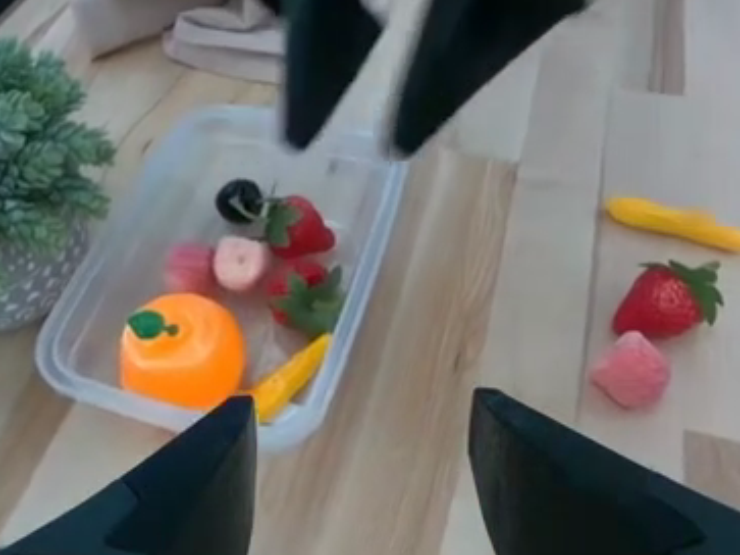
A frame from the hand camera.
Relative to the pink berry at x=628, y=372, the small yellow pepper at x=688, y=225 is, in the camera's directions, 59 millimetres to the right, 68 millimetres up and 58 millimetres forward.
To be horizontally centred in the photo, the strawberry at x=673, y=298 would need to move left.
